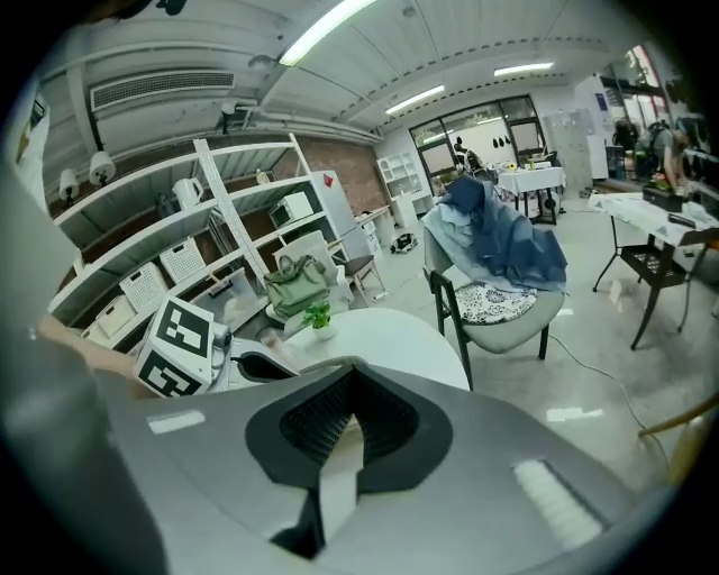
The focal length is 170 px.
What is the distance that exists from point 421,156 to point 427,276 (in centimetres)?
489.1

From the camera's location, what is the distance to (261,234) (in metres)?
1.776

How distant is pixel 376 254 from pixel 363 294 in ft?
3.800

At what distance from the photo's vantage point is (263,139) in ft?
5.908

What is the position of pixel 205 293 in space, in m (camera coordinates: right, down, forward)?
(-0.940, 0.065, 0.835)

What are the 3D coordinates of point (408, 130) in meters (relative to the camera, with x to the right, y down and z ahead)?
(1.328, -4.022, 3.489)

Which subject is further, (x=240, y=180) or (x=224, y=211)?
(x=240, y=180)

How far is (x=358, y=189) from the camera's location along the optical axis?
3418 millimetres

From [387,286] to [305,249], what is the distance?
3.152 feet

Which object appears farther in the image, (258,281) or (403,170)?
(403,170)

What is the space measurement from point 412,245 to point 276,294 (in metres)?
2.121

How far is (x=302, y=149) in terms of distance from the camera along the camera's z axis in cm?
235.2

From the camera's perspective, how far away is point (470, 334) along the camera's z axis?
484 mm

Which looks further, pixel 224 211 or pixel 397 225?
pixel 397 225

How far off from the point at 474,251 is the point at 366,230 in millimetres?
2021

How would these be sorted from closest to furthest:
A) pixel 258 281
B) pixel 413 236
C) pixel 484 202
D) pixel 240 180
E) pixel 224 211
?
pixel 484 202 → pixel 224 211 → pixel 258 281 → pixel 240 180 → pixel 413 236

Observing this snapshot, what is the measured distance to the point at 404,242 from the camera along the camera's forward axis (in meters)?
2.664

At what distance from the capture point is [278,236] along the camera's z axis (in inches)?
53.34

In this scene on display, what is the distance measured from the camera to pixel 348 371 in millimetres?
96

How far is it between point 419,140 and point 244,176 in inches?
173.41

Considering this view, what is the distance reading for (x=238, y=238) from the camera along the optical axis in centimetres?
108.3

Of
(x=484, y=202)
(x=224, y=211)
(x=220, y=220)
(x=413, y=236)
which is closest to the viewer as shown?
(x=484, y=202)

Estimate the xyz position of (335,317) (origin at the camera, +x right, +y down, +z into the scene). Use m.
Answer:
(-0.065, 0.098, 0.477)
